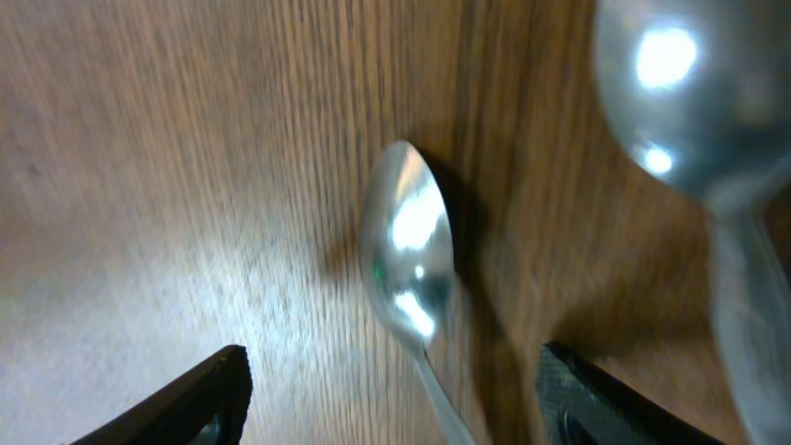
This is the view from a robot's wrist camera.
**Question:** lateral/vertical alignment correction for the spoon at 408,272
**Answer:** Right 0.3 centimeters / up 2.6 centimeters

